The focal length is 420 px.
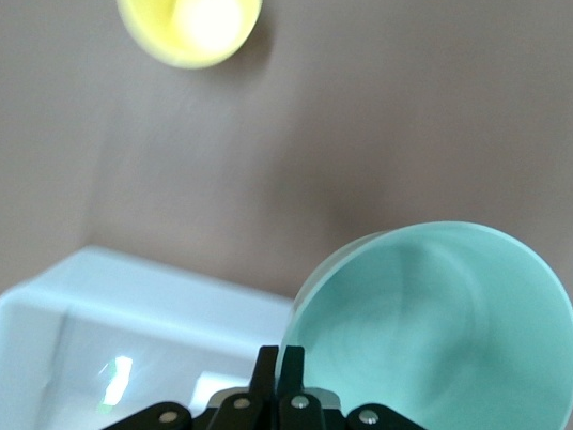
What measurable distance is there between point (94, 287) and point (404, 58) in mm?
281

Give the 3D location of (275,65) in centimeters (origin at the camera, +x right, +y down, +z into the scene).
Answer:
(-0.8, -11.3, 31.2)

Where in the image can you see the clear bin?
[80, 306]

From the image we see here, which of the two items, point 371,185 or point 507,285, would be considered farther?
point 371,185

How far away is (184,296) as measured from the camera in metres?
0.311

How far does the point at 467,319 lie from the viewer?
197 millimetres

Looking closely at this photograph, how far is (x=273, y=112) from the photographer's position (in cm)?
32.2

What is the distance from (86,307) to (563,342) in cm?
25.4

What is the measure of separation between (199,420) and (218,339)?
0.157 meters

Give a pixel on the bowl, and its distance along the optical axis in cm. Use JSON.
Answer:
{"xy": [443, 338], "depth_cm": 20.1}

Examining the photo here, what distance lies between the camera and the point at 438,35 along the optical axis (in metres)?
0.315

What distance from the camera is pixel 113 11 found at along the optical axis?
0.965 feet

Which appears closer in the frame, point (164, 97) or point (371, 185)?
point (164, 97)

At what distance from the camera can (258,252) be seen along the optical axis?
35.3cm

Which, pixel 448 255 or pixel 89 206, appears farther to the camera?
pixel 89 206

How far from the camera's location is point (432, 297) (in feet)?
0.649

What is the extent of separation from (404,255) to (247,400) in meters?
0.105

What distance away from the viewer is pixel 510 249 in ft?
0.524

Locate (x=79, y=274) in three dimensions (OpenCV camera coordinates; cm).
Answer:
(-14.2, 4.1, 29.0)
